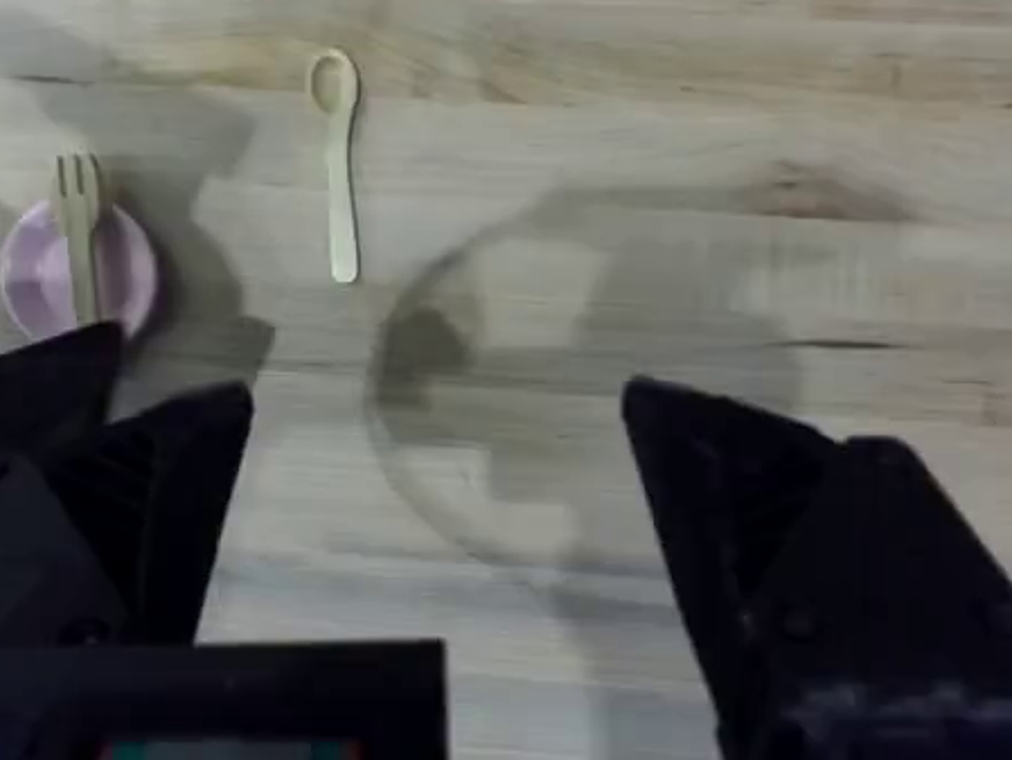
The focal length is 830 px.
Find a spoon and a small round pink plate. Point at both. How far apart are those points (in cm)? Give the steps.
Spoon: pixel (332, 71), depth ≈ 39.4 cm
Small round pink plate: pixel (37, 285), depth ≈ 41.0 cm
Difference in the image plane ≈ 18.0 cm
Depth difference = 41.0 - 39.4 = 1.6 cm
Total distance = sqrt(difference in the image plane^2 + depth difference^2) = sqrt(18.0^2 + 1.6^2) = 18.1 cm
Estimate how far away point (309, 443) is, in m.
0.412
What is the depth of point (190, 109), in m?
0.403
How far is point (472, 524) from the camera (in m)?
0.409
